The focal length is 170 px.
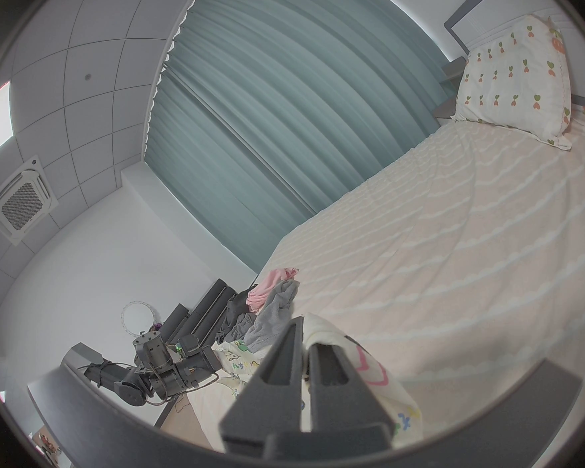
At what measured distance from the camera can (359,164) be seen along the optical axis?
1.256 meters

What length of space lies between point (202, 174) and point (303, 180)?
52.29 inches

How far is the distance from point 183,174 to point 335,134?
6.773 ft

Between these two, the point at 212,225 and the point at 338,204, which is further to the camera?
the point at 212,225

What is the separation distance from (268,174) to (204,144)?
85.5 centimetres

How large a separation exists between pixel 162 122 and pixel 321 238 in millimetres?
2495

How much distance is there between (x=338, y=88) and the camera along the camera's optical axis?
38.16 inches

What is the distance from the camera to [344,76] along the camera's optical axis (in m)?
0.901

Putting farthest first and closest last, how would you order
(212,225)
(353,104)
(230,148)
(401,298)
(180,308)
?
(212,225) → (180,308) → (230,148) → (353,104) → (401,298)

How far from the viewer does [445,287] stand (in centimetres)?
23.3

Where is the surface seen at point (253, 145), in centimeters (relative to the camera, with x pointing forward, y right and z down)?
(149.7, -37.9, -83.1)

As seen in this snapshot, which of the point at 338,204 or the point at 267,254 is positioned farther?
the point at 267,254

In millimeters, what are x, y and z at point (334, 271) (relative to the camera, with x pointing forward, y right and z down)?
(585, 147, 131)

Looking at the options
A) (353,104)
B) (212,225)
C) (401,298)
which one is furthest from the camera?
(212,225)

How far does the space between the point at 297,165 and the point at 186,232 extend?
1983mm

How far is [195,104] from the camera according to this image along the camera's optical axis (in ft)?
4.536

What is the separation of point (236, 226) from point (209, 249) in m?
0.655

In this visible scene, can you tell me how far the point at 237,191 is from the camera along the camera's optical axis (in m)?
1.917

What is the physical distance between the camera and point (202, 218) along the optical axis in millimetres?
2497

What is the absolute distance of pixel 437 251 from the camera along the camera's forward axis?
0.969ft

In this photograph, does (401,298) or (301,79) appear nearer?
(401,298)

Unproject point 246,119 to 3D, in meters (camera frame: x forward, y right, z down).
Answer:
(1.354, -0.428, -1.033)

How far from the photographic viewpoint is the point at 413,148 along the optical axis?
0.772m
